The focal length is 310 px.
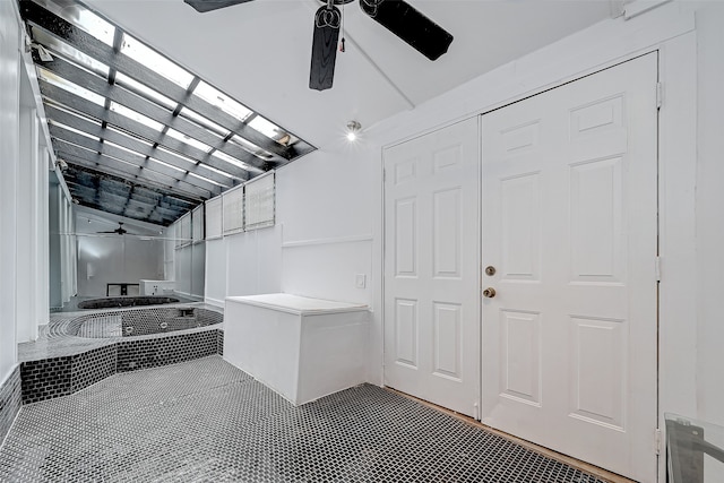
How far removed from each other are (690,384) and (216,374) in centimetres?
328

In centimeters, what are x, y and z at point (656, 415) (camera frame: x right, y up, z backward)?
(139, -82, -149)

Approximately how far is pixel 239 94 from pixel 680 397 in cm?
343

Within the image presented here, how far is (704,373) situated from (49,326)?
535 cm

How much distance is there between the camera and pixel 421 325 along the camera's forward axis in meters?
2.48

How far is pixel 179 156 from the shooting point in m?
4.52

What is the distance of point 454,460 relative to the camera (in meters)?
1.68

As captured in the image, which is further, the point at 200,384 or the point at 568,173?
the point at 200,384

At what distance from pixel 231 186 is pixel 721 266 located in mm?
5547

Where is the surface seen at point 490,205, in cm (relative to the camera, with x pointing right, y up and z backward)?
(86, 24, -210)

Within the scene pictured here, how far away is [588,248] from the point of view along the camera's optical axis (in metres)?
1.71

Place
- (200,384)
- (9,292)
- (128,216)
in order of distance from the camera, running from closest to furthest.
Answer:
(9,292) < (200,384) < (128,216)

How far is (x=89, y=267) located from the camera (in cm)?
523

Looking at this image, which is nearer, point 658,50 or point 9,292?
point 658,50

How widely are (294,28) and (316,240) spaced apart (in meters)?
2.02

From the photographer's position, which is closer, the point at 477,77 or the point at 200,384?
the point at 477,77

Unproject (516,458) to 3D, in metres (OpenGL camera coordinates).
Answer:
(0.84, -1.18, -1.71)

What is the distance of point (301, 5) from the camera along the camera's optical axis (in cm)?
185

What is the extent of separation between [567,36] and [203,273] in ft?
20.5

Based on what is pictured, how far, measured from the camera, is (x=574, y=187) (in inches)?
69.7

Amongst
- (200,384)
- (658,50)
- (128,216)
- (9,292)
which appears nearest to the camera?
(658,50)

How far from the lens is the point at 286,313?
2.56 m

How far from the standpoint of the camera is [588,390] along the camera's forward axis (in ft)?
5.51
